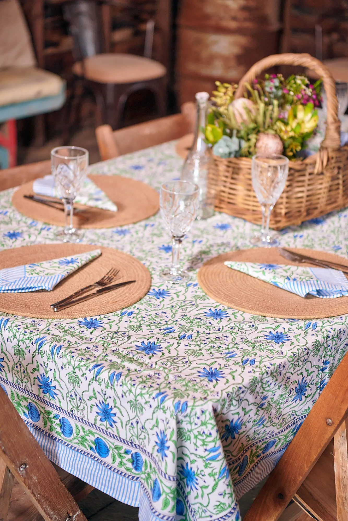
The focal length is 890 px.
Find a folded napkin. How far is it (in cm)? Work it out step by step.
Pixel: (82, 195)
Edges: (33, 183), (116, 205)
Size in the image = √((116 − 33)² + (205 − 183)²) = 86 px
Actual size ≈ 20.9 cm
Distance = focal length × actual size ÷ size in the image = 890 × 20.9 ÷ 86 = 216.3 cm
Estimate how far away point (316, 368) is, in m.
1.695
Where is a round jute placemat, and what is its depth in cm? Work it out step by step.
Pixel: (115, 190)
Edges: (17, 209), (158, 200)
Size in the image = √((158 − 17)² + (209 − 200)²) = 141 px
Actual size ≈ 34.2 cm
Distance = focal length × actual size ÷ size in the image = 890 × 34.2 ÷ 141 = 215.9 cm
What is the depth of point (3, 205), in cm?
214.3
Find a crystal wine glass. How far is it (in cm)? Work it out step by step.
Pixel: (178, 221)
Edges: (174, 283), (180, 180)
Size in the image = √((180 − 174)² + (283 − 180)²) = 103 px
Actual size ≈ 21.0 cm
Distance = focal length × actual size ÷ size in the image = 890 × 21.0 ÷ 103 = 181.5 cm
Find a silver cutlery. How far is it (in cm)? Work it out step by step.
Pixel: (92, 295)
Edges: (53, 309), (135, 280)
Size in the image = √((135 − 53)² + (309 − 280)²) = 87 px
Actual size ≈ 17.0 cm
Distance = focal length × actual size ÷ size in the image = 890 × 17.0 ÷ 87 = 173.9 cm
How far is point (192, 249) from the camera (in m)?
1.983
